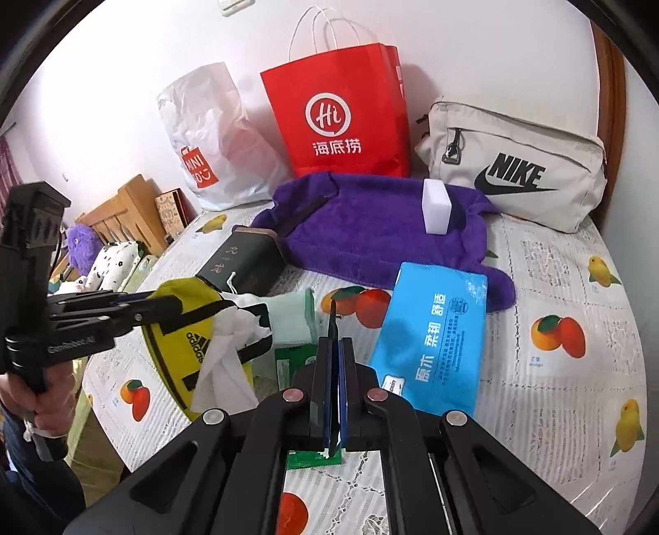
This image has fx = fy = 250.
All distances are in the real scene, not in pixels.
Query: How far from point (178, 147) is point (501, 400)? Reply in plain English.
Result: They're about 658 millimeters apart.
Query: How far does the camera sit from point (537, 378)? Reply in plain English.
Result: Looks like 176 millimeters.
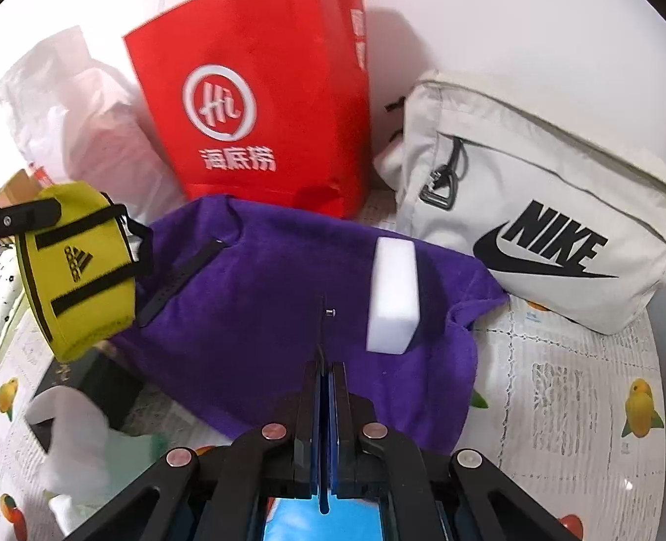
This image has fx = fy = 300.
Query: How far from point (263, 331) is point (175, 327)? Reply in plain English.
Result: They're about 92 millimeters apart.
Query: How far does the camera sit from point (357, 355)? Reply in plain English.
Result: Looks like 232 millimeters.
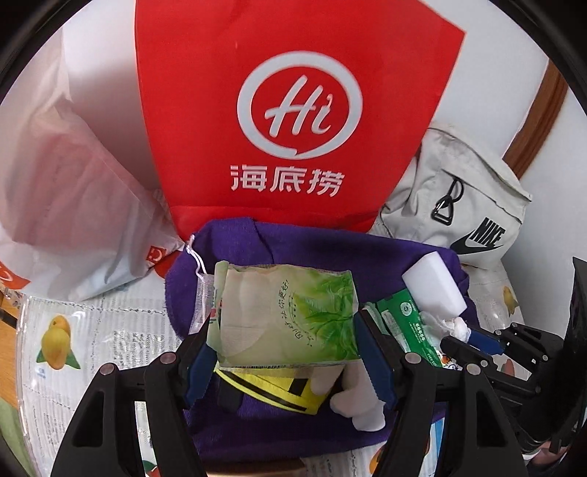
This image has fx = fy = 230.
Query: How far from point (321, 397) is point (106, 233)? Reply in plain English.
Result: They're about 222 millimeters apart.
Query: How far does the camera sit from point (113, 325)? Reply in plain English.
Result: Looks like 167 millimeters.
